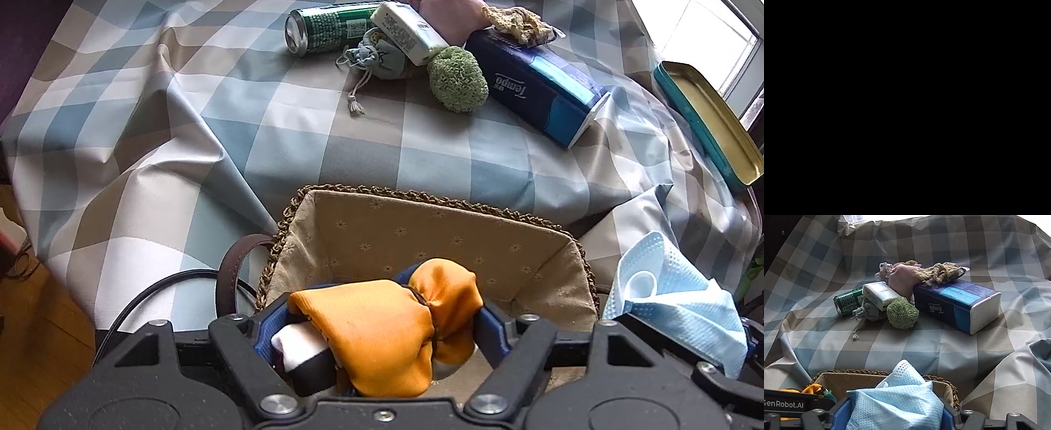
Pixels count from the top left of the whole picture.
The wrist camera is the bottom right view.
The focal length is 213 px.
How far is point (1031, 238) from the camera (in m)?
0.555
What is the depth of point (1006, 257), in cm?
59.3
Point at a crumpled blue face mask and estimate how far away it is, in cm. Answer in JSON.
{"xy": [893, 412], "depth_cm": 11.0}
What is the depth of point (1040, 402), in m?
0.213
